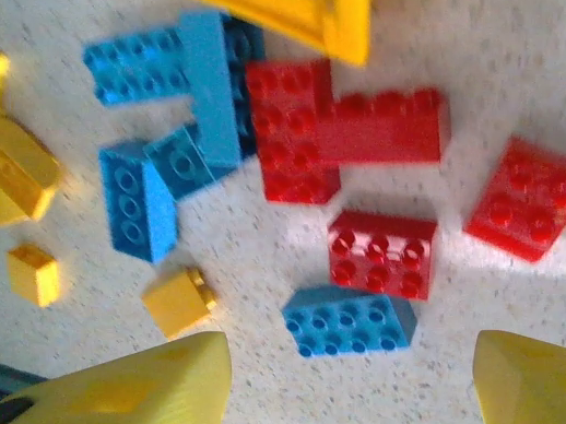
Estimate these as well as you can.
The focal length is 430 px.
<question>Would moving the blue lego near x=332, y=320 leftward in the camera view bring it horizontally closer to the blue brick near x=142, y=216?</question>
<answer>yes</answer>
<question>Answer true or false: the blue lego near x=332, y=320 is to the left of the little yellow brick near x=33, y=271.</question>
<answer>false</answer>
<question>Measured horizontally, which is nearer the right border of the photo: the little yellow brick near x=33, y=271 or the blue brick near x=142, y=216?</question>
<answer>the blue brick</answer>
